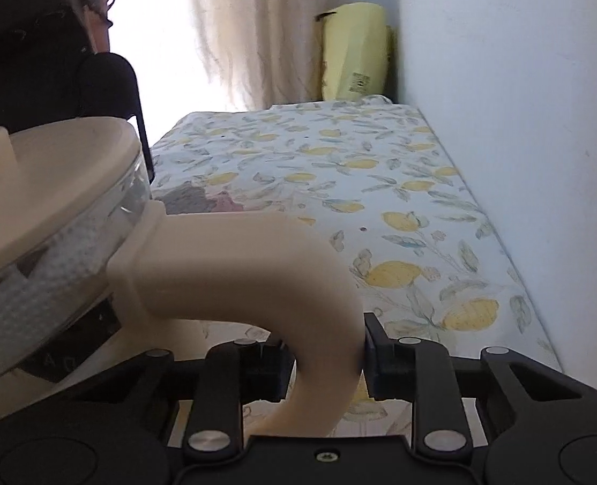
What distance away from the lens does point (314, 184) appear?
1.511ft

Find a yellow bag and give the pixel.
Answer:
(356, 50)

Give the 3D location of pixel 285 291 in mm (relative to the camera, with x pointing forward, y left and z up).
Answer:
(97, 3, -12)

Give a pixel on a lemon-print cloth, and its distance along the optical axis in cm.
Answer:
(358, 195), 42.9 cm

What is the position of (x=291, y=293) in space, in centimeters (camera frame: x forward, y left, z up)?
(9.8, 0.2, -1.3)

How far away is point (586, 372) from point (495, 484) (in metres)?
0.21

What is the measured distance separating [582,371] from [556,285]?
64 millimetres

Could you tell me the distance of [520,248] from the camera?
0.953ft

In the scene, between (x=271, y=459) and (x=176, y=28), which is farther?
(x=176, y=28)

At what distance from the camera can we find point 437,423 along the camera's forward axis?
0.203ft

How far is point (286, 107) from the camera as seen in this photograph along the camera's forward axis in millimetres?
704

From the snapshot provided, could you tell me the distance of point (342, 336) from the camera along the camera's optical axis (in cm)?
10.8

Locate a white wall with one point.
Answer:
(573, 104)

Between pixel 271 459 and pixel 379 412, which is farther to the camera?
pixel 379 412

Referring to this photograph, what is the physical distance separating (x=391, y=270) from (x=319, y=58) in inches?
35.25

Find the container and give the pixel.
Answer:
(10,270)

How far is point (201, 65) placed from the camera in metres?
1.16

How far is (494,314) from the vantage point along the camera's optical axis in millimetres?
271

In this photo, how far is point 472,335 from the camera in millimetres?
261

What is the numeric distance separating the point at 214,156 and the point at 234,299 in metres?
0.49

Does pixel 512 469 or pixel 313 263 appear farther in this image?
pixel 313 263
